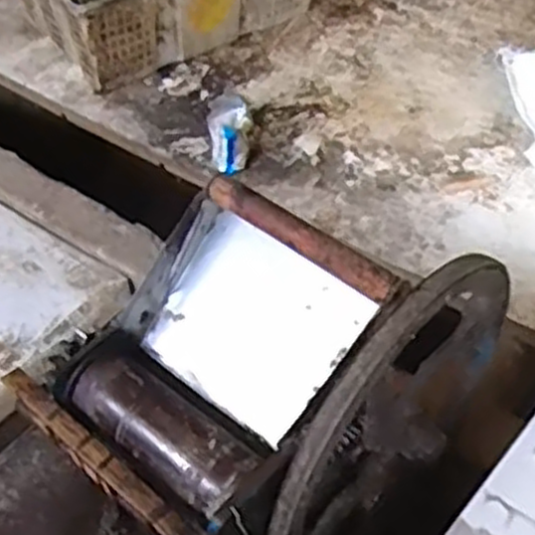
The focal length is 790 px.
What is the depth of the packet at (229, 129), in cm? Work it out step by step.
Opposite edges: (225, 93), (236, 174)
True size ≈ 11.6 cm
Size in pixels = √((236 − 225)² + (174 − 93)²) = 82 px
Depth = focal length × true size / size in pixels = 790 × 11.6 / 82 = 111.8 cm
